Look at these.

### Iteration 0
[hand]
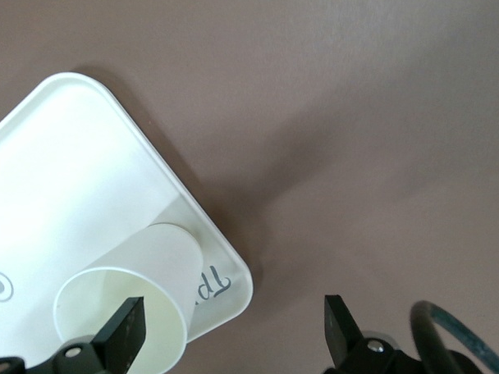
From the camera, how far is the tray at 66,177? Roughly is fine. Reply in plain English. About 10 inches.
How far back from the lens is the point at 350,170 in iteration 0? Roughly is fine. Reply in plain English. I'd estimate 9 inches.

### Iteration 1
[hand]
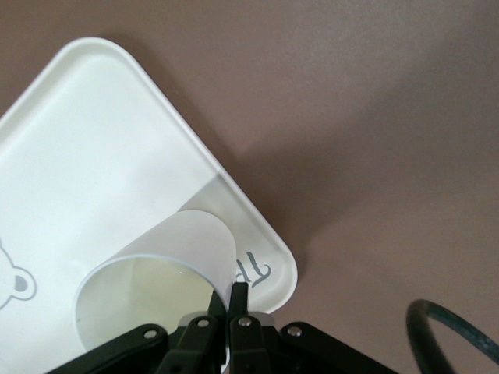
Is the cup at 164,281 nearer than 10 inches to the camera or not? yes

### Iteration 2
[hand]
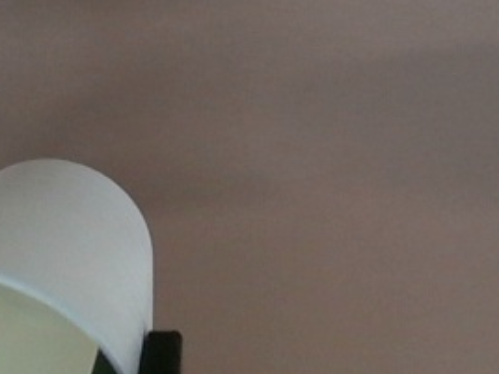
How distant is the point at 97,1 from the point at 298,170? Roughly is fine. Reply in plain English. Roughly 5 inches.
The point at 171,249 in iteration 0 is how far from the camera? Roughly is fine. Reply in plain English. That's 8 inches.
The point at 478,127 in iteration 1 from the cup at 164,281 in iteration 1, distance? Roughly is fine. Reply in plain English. roughly 9 inches
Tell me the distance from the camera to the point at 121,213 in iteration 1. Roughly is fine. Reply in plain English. It's 9 inches away.
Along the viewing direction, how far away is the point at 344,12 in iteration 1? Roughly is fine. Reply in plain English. Around 7 inches.
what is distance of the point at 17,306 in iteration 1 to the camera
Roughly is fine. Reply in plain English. Maybe 10 inches.
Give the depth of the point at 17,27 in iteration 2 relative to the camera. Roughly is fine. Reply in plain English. About 13 inches from the camera.
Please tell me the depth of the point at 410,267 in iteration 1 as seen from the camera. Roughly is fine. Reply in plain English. 8 inches or so.
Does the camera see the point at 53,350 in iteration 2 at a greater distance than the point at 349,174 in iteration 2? no
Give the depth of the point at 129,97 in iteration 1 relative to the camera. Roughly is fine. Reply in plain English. 8 inches, roughly.
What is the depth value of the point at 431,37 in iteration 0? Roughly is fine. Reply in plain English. 8 inches from the camera.
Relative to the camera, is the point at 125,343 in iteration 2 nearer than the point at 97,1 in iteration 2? yes
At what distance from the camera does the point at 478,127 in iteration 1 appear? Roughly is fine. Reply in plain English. The camera is 7 inches from the point at 478,127 in iteration 1.
